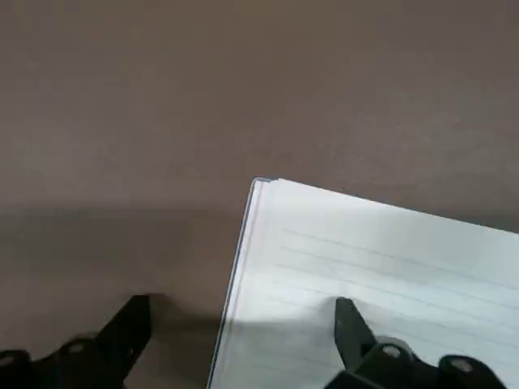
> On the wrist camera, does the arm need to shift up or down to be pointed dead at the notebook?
up
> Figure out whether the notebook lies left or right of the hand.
right
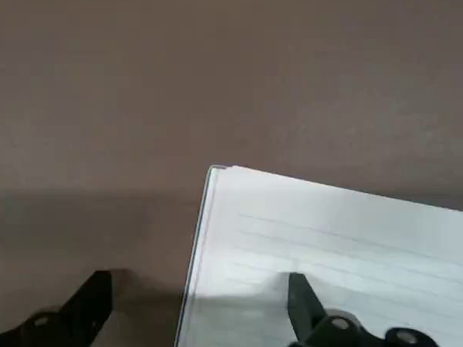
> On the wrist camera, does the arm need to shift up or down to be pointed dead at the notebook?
up
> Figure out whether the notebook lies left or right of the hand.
right
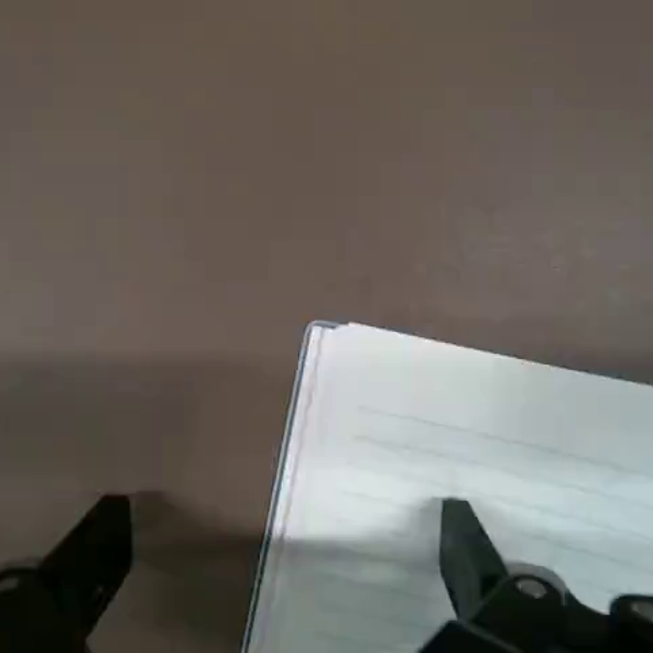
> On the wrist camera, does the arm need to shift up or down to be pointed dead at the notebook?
up
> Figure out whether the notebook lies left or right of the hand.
right
